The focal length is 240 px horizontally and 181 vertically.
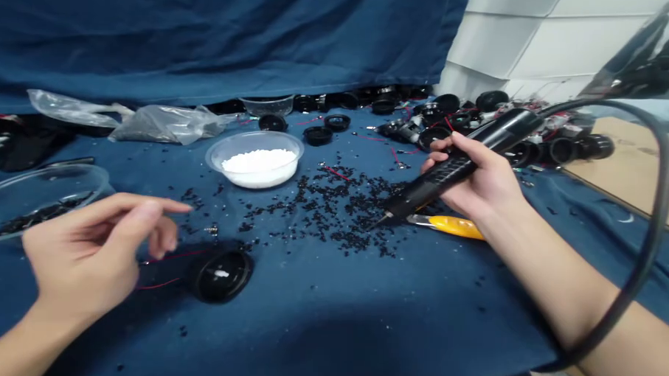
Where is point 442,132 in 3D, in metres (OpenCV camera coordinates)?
(0.195, -0.136, 0.416)

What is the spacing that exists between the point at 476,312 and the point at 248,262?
232mm

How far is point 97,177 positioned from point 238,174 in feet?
0.53

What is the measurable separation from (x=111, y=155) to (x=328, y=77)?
480 mm

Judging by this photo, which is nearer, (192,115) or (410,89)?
(192,115)

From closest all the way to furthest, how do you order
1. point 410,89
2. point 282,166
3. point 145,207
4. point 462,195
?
point 145,207 < point 462,195 < point 282,166 < point 410,89

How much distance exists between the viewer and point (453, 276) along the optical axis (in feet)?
0.89

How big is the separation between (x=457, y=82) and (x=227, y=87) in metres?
0.57

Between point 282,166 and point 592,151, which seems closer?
point 282,166

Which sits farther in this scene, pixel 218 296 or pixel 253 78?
pixel 253 78

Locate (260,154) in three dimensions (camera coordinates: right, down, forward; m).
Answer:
(-0.125, -0.076, 0.391)

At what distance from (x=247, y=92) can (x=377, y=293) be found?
54.9 cm

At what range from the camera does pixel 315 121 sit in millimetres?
527

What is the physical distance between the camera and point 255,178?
342 mm

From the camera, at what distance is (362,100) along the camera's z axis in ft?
1.97

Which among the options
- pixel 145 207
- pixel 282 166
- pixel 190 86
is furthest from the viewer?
pixel 190 86

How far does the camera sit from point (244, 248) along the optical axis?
0.957ft

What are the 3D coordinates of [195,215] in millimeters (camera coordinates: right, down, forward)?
(-189, 47, 326)

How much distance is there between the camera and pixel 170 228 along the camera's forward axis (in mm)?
189

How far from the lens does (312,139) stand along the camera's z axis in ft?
1.48

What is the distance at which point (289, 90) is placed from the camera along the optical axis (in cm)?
51.3

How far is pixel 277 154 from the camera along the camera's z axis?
1.279 feet

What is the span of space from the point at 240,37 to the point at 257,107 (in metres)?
0.18
